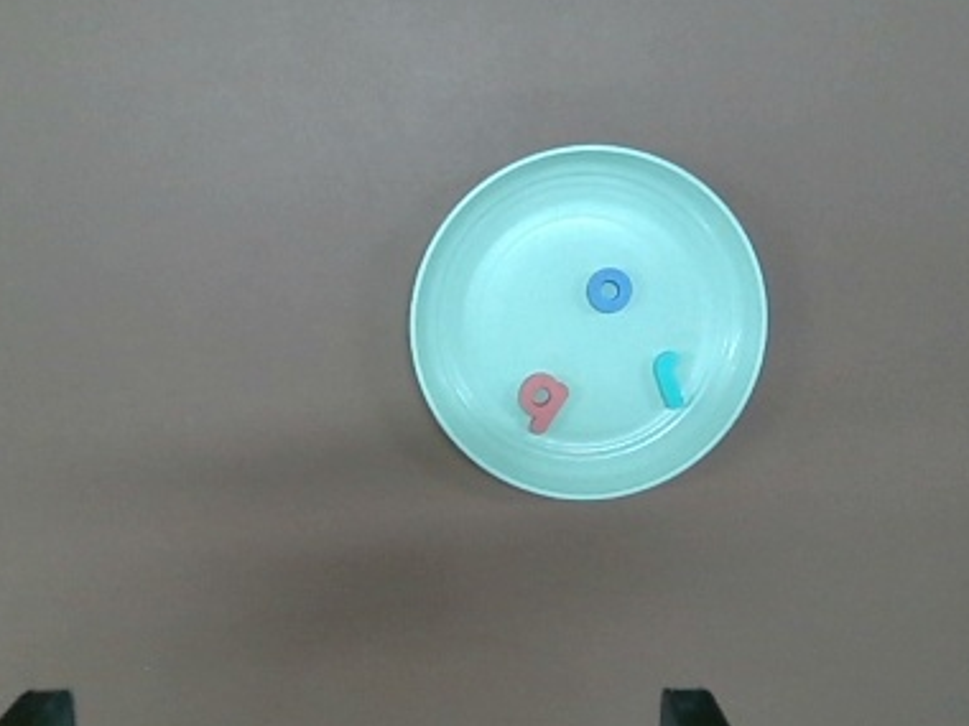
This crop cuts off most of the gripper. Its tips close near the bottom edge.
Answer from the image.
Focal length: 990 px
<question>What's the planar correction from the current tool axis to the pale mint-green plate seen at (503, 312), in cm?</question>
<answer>The in-plane displacement from the gripper axis to the pale mint-green plate seen at (503, 312) amounts to 4.9 cm right and 4.1 cm up.</answer>
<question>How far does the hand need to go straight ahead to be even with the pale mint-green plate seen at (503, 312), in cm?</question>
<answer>40.5 cm.</answer>
